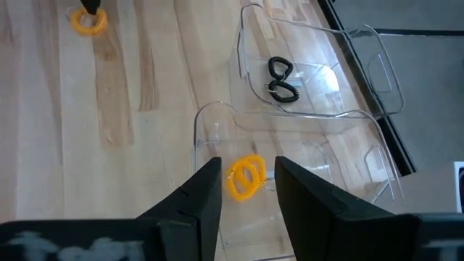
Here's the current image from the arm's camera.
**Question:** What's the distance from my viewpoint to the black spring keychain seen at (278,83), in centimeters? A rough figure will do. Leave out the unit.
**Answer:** 42

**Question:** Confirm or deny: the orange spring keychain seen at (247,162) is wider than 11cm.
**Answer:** No.

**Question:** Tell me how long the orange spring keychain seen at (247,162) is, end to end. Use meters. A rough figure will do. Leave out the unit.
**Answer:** 0.07

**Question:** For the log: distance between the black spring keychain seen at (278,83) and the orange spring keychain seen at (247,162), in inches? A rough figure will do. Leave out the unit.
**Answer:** 7

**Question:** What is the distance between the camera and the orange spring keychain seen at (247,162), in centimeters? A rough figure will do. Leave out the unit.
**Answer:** 34

